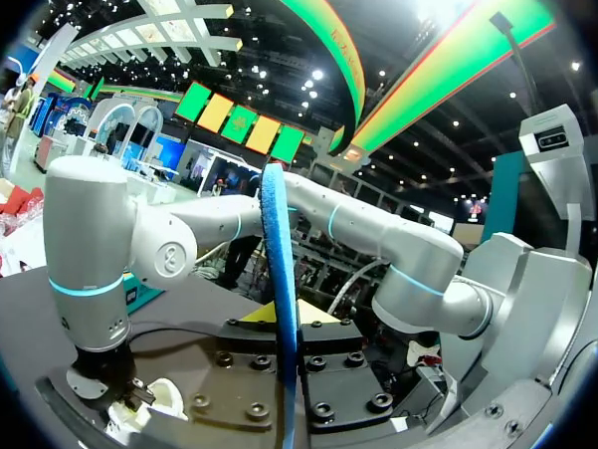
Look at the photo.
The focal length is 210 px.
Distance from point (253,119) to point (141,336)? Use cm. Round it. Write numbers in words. Seven hundred forty-eight centimetres.
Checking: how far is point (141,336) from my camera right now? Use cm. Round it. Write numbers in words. Forty centimetres.
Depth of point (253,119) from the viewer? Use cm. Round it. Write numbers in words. Six hundred sixty-three centimetres.
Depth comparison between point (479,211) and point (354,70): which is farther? Point (479,211).
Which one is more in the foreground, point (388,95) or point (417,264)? Point (417,264).
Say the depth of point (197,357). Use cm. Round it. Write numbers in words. Forty-five centimetres.
